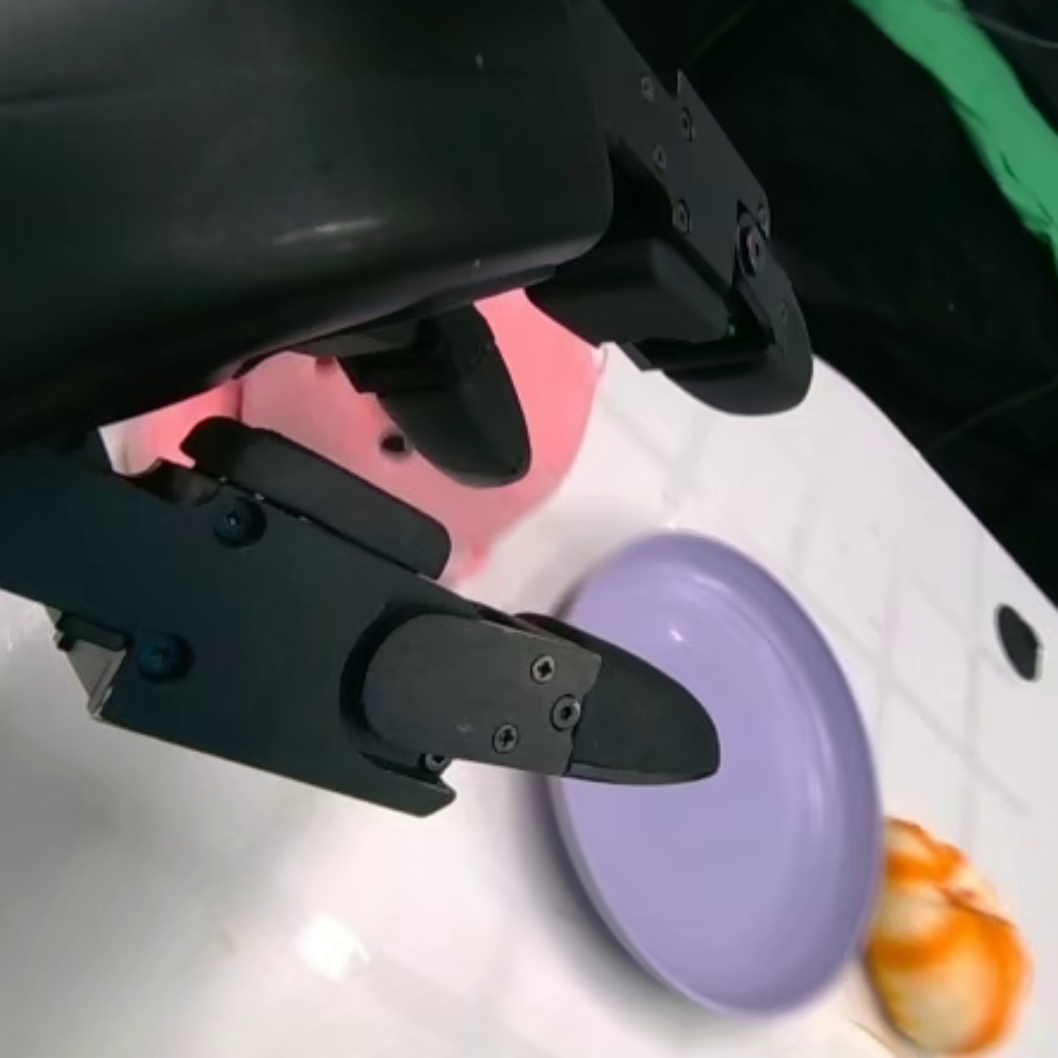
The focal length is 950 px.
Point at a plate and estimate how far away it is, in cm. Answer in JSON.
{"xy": [759, 797], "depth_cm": 44.1}
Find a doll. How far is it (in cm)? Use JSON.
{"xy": [557, 426], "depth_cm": 32.8}
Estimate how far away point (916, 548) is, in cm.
66.3
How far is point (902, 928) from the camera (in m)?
0.446
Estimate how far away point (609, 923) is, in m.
0.335
